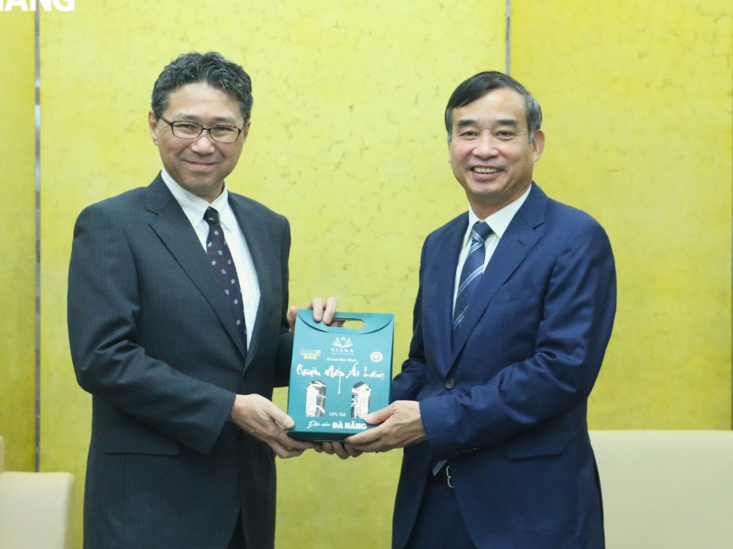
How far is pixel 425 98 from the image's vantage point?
3.38m

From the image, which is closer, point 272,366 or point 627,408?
point 272,366

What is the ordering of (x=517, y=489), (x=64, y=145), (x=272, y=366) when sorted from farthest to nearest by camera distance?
1. (x=64, y=145)
2. (x=272, y=366)
3. (x=517, y=489)

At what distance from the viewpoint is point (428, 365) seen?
84.1 inches

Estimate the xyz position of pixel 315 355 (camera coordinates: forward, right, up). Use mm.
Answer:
(2129, -127, -204)

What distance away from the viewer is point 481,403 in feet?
6.24

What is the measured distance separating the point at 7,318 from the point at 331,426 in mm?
2099

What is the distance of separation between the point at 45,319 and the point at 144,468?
1431 mm

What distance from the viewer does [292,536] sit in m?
3.42

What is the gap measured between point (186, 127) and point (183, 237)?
0.28 meters

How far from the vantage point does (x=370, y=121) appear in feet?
11.1

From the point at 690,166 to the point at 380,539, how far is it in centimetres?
198

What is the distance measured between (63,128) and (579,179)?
82.0 inches

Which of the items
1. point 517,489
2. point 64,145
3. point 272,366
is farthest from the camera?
point 64,145

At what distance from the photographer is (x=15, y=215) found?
358cm

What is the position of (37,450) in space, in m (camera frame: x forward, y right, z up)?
(3.28, -1.28, -0.68)

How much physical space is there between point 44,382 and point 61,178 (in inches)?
30.9

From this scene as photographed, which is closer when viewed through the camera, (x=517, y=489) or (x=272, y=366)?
(x=517, y=489)

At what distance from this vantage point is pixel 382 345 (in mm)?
2134

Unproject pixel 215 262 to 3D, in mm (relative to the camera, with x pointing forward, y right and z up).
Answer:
(2153, -382, 31)

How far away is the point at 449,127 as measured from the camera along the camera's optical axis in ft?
7.26

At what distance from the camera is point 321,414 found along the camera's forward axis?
6.76 ft

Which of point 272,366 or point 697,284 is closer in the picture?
point 272,366
